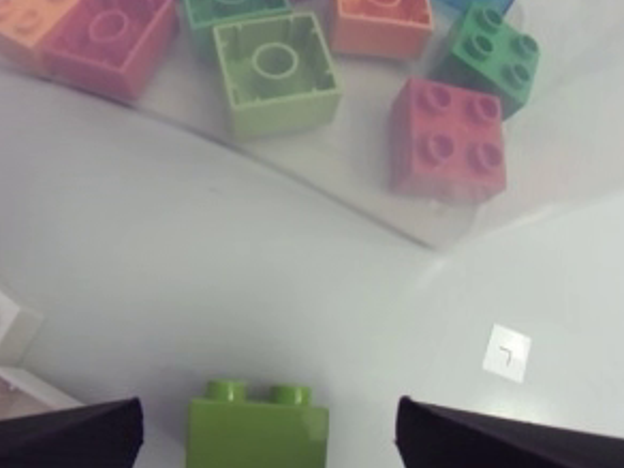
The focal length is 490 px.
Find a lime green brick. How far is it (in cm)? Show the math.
Location: (255, 439)
Endpoints: (188, 429), (326, 438)
Span in pixels = √((326 - 188)² + (438 - 429)²) = 138 px
Physical span ≈ 3.1 cm
Depth = focal length · physical span / span in pixels = 490 · 3.1 / 138 = 11.0 cm
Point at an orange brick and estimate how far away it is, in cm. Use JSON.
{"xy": [372, 3], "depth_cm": 5.8}
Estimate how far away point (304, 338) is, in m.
0.141
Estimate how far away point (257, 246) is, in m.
0.145
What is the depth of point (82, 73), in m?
0.130
